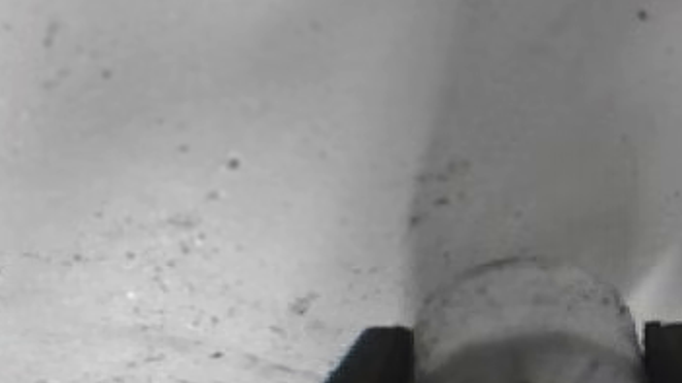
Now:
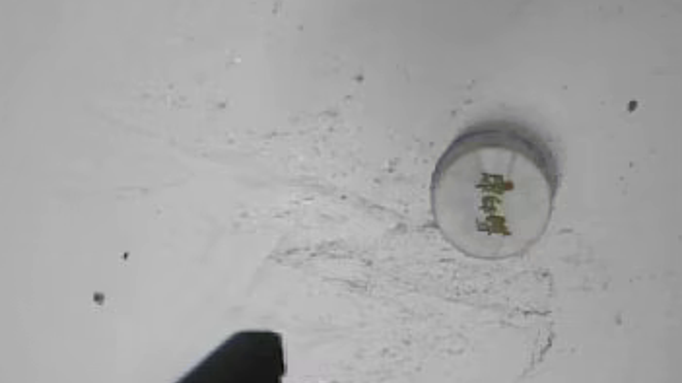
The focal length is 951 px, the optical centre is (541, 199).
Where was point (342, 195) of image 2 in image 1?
[216, 351]
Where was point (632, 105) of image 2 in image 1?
out of view
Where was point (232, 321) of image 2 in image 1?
out of view
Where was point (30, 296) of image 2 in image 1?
out of view
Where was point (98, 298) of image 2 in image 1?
out of view
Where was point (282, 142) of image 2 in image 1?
[95, 271]
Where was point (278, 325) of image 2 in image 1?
out of view
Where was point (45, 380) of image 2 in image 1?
out of view
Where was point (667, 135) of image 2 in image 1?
out of view
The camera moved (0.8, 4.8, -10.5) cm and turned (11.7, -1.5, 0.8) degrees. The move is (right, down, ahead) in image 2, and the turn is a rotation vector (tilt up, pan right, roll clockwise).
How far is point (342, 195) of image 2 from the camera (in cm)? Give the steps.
Match in image 1: (216, 351)
Lens distortion: small
Without the rotation = (216, 351) rotated by (-11.7, 1.5, -0.8) degrees = (230, 562)
Parallax in y = 562 - 195 = 367 px
Pixels from centre = 562 - 199 = 363 px
Depth = (focal length * move down - pixels from centre * move ahead) / parallax = (951 * 4.8 - 363 * (-10.5)) / 367 = (4564.8 - (-3811.5)) / 367 = 8376.3 / 367 = 22.8 cm
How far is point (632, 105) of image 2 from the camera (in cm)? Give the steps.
Match in image 1: out of view, so can't triangulate
Depth ~ 22.5 cm
